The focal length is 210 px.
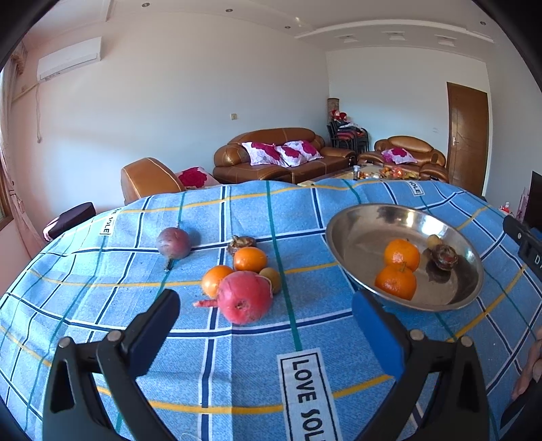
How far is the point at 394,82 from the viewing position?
8.500ft

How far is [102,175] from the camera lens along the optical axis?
1.687 m

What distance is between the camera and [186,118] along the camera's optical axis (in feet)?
7.014

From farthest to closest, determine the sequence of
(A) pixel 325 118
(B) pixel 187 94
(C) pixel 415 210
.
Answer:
(A) pixel 325 118 > (B) pixel 187 94 > (C) pixel 415 210

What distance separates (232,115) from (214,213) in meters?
2.723

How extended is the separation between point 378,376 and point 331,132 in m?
4.254

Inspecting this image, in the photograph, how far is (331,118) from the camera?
3.578m

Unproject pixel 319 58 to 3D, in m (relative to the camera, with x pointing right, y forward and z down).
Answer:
(1.151, 3.136, -3.688)

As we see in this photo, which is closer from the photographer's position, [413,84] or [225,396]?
[225,396]

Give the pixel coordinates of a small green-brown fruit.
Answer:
[271,278]

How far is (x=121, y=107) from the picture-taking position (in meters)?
1.562

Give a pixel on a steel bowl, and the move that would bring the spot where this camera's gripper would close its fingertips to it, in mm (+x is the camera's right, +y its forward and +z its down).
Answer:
(352, 234), offset (132, 162, -31)

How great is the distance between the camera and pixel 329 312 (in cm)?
19.1

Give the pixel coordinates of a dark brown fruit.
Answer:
(444, 257)

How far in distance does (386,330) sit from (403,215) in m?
0.305

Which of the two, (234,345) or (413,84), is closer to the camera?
(234,345)

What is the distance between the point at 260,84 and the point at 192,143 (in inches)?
57.71

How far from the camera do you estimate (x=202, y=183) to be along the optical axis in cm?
184.7

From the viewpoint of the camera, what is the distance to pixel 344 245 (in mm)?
275

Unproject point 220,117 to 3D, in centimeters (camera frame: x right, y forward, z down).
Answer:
(-59.7, 242.4, -152.7)

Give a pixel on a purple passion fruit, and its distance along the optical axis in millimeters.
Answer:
(173, 243), 269 millimeters

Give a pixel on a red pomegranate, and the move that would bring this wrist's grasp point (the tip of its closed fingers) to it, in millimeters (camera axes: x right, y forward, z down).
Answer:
(245, 297), offset (-17, 38, 20)
